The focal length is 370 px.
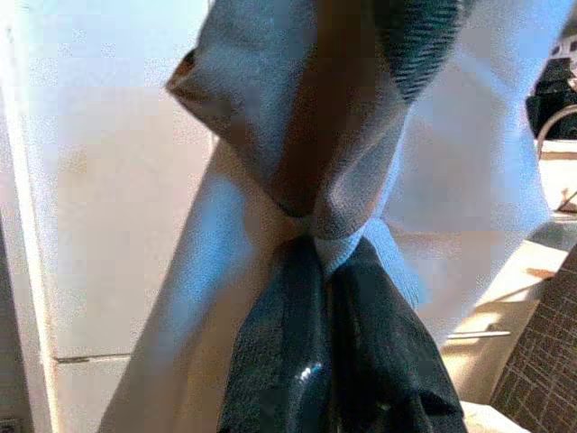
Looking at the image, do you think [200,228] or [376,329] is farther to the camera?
[200,228]

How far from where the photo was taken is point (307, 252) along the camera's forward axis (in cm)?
8.0

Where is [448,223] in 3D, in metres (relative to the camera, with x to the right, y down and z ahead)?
(0.045, 0.001, 0.105)

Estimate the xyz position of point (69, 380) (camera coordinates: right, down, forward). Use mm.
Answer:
(-172, 125, 280)

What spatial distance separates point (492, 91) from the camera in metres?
0.091

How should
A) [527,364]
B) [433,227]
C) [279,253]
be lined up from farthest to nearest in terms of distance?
[527,364]
[433,227]
[279,253]

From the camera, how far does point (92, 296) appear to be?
0.887ft

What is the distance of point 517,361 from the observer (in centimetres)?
58.5

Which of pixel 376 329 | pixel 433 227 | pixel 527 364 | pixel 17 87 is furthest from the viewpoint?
pixel 527 364

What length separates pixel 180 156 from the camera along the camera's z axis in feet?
0.852

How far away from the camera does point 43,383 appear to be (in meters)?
0.271

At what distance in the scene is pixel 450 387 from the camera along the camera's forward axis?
58mm

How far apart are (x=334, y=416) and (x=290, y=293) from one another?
0.072 ft

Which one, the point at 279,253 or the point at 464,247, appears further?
the point at 464,247

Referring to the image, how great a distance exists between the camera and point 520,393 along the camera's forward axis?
21.97 inches

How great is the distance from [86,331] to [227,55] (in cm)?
28.1

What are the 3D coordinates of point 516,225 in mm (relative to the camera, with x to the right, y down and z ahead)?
(64, 2, 103)

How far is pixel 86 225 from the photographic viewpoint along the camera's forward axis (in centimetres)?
25.8

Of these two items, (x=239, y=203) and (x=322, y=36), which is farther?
(x=239, y=203)

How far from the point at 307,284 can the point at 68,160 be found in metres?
0.240

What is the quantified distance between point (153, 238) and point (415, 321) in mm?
241

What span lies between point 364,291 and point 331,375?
0.016 m
